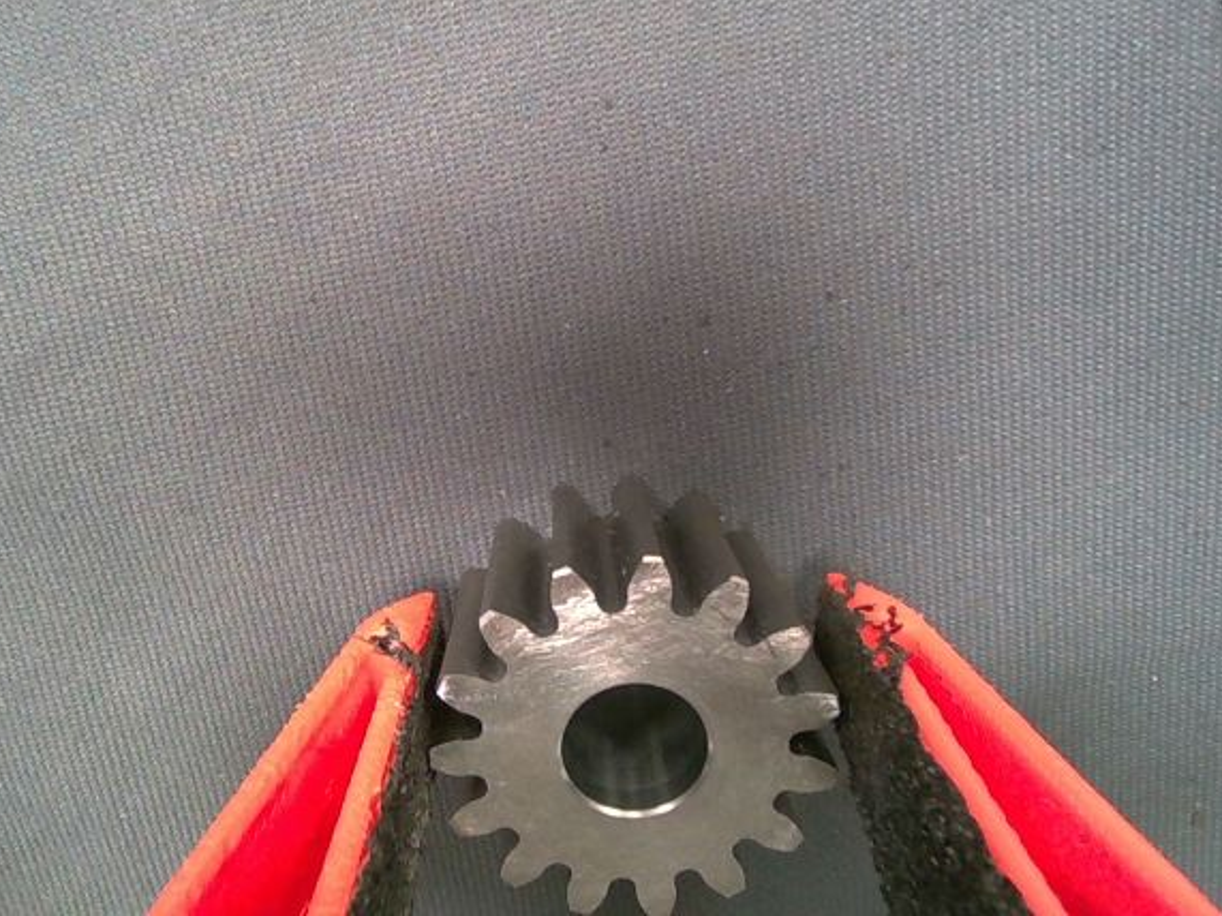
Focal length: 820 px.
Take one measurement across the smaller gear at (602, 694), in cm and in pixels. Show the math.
Real size ≈ 3.8 cm
Opposite edges: (439, 685), (834, 709)
Size in the image = √((834 - 439)² + (709 - 685)²) = 396 px
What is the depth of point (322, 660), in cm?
10.9
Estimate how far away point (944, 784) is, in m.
0.067
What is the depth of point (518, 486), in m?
0.105
